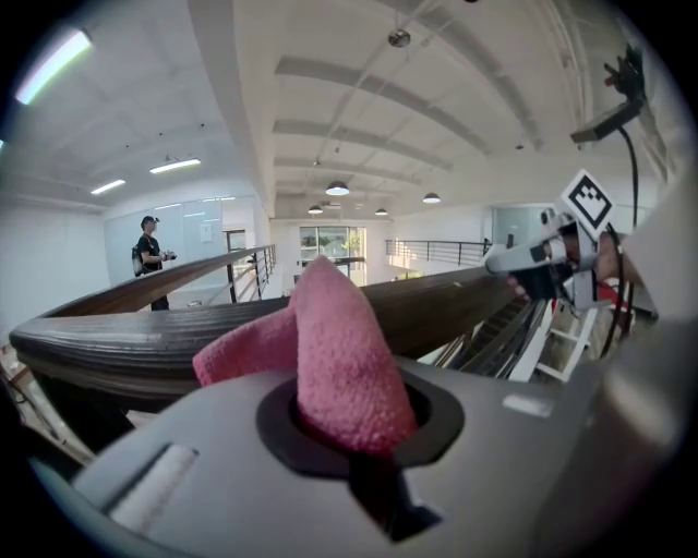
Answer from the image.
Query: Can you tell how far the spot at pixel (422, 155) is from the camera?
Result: 4.00m
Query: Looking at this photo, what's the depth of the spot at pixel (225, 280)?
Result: 3.68m
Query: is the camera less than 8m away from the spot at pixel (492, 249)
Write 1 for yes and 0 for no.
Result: 1
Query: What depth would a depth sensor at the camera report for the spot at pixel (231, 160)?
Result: 3.05m
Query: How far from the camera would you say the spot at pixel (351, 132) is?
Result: 3.18m
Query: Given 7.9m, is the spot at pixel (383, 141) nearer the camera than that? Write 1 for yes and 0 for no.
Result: 1
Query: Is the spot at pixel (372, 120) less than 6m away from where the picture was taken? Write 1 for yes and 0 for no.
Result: 1
